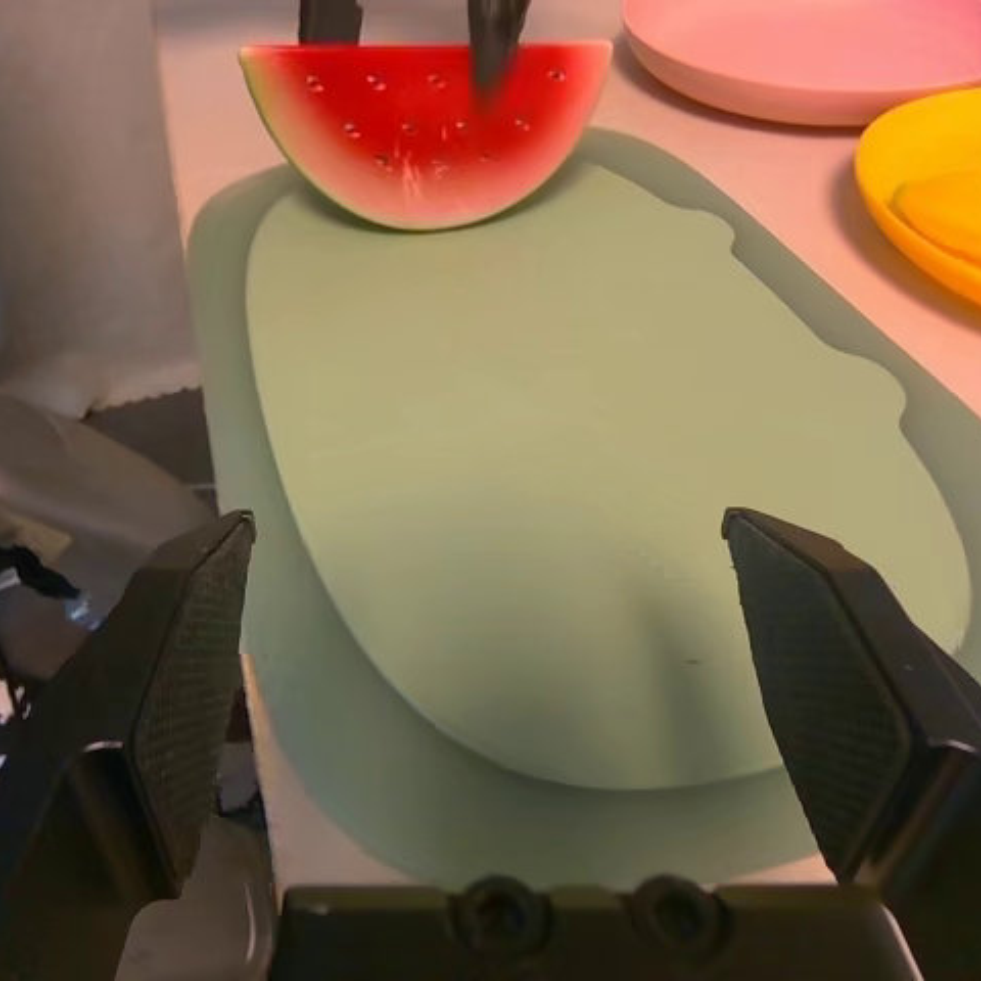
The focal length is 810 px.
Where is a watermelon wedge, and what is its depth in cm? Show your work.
Position in the image: (387, 127)
Endpoints: (273, 139), (578, 134)
Apparent size = sqrt((578 - 273)^2 + (139 - 134)^2) = 305 px
Physical size ≈ 11.1 cm
Depth = focal length * physical size / apparent size = 810 * 11.1 / 305 = 29.5 cm
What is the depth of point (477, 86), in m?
0.29
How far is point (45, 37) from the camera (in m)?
0.89
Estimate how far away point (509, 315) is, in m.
0.26
